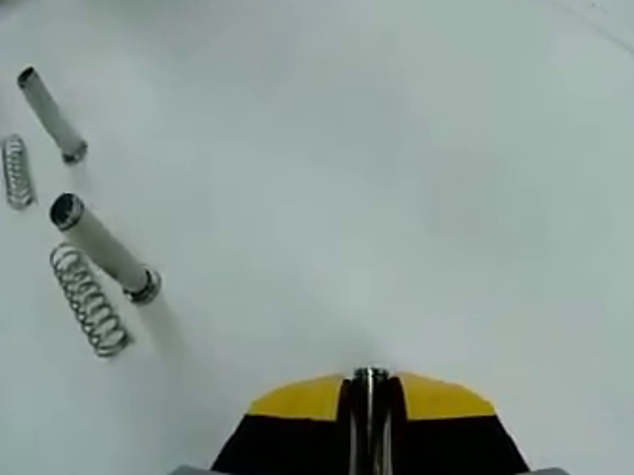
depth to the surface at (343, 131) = 7.3 inches
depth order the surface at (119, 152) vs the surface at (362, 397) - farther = The surface at (119, 152)
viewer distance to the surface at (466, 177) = 6.7 inches
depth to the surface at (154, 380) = 5.3 inches
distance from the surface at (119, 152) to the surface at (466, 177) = 6.7 inches
